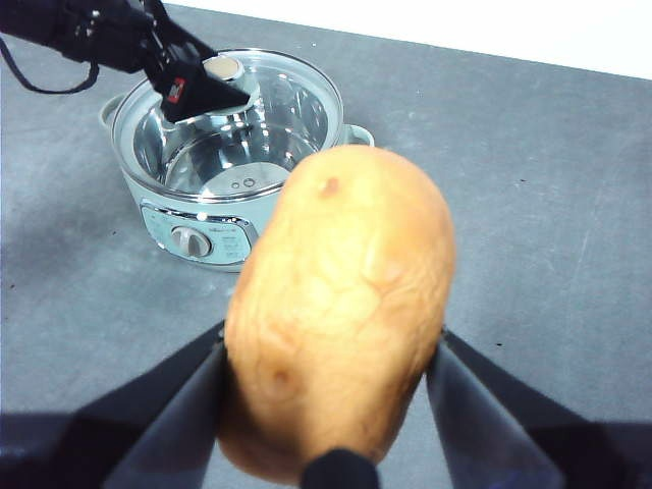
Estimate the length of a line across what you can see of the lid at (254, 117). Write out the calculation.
Actual size ≈ 23.6 cm
Edges: (124, 168), (334, 87)
Size in the image = √((334 − 124)² + (168 − 87)²) = 225 px
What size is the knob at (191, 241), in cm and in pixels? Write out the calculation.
Actual size ≈ 3.7 cm
Edges: (173, 241), (210, 241)
Size in the image = 210 − 173 = 37 px
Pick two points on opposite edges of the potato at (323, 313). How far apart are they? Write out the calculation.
Actual size ≈ 4.9 cm
Edges: (236, 283), (433, 351)
Size in the image = √((433 − 236)² + (351 − 283)²) = 208 px
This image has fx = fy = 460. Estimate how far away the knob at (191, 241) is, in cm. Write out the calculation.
Depth = focal length × actual size / size in the image = 460 × 3.7 / 37 = 46.0 cm
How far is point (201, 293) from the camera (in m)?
0.512
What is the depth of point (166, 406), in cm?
8.4
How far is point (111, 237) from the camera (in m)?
0.558
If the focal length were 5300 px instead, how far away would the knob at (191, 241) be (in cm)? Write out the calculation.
Depth = focal length × actual size / size in the image = 5300 × 3.7 / 37 = 530.0 cm
